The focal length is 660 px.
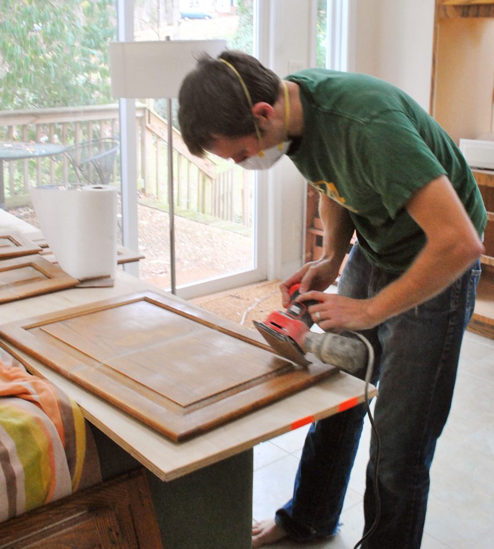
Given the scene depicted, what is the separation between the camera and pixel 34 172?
10.4 feet

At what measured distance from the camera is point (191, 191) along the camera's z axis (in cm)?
376

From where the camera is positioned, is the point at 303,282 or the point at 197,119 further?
the point at 303,282

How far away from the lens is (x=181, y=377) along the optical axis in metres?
1.19

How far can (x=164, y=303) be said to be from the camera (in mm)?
1566

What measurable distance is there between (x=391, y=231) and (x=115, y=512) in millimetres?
755

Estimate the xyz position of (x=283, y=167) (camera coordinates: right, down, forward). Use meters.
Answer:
(0.22, -0.65, 3.98)

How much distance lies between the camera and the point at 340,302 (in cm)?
128

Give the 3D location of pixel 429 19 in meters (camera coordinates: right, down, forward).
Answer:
(1.02, -1.43, 3.68)

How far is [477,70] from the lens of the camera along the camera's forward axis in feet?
11.9

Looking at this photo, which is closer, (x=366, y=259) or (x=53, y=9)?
(x=366, y=259)

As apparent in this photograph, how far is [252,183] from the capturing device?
3992 mm

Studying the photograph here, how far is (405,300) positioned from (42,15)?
247 centimetres

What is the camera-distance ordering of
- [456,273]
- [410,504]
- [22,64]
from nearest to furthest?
[456,273] < [410,504] < [22,64]

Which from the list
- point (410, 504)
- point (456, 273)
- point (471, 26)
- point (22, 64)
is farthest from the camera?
point (471, 26)

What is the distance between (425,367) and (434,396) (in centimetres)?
7

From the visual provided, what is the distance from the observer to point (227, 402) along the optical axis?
1102 mm

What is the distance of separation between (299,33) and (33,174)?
1.75 m

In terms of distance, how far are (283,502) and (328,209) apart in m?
0.96

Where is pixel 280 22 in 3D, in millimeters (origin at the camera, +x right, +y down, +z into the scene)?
(190, -1430, 3727)

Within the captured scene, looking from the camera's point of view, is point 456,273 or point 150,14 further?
point 150,14

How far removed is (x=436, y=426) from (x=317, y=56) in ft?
9.98

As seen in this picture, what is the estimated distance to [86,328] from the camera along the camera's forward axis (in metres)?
1.43
